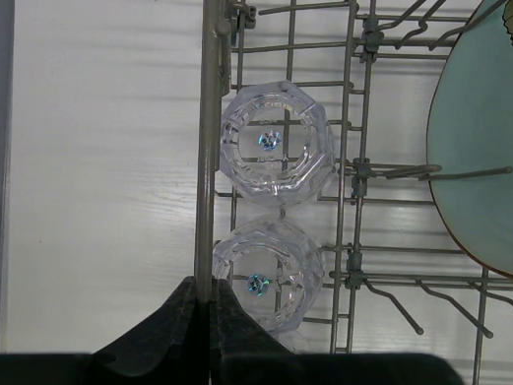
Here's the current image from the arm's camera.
Along the gripper's pointing direction, how far is the fingertip plane from the plate at 480,113, in mm?
=> The forward offset of the plate at 480,113 from the gripper's fingertips along the gripper's axis is 153 mm.
Is the plate at 480,113 positioned to the left or right of the gripper in this frame?
=> To grasp the plate at 480,113, the jaws have to slide right.
